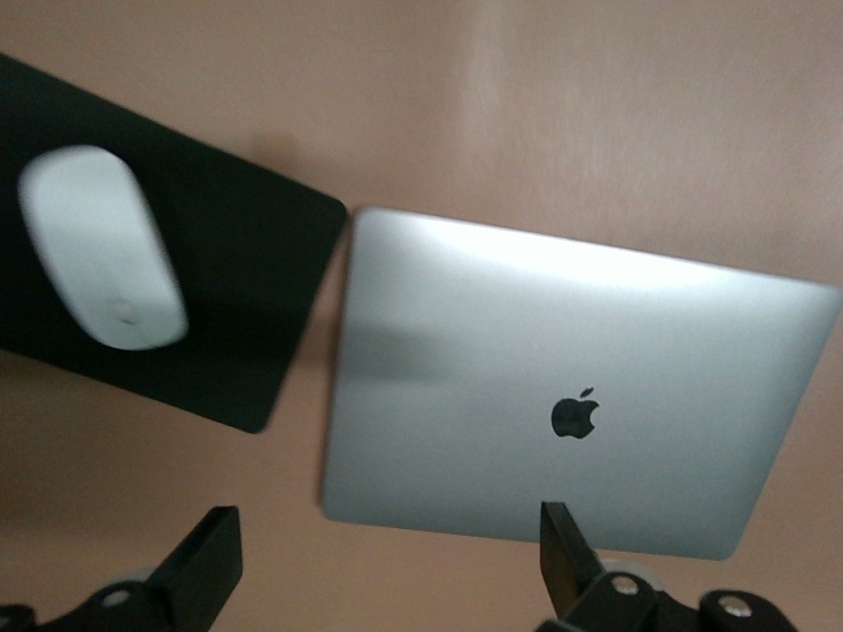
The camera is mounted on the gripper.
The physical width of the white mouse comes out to 6 cm.
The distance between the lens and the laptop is 32 cm.
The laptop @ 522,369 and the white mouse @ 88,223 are 26 cm apart.
